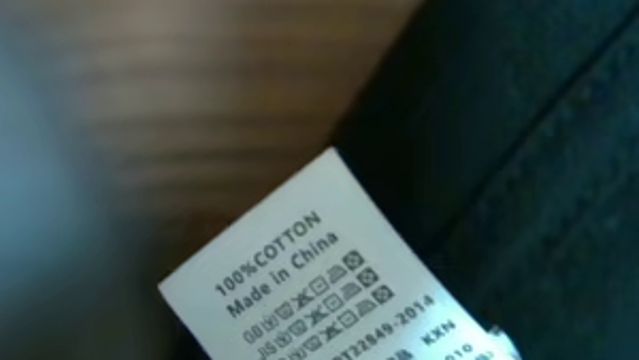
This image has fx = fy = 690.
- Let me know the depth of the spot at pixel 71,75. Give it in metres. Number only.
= 0.090
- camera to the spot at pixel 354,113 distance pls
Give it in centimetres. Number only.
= 8.7
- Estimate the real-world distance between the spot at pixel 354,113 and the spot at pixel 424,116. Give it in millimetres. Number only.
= 8
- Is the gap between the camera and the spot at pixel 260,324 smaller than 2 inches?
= No.
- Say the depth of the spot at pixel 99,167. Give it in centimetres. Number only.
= 9.1
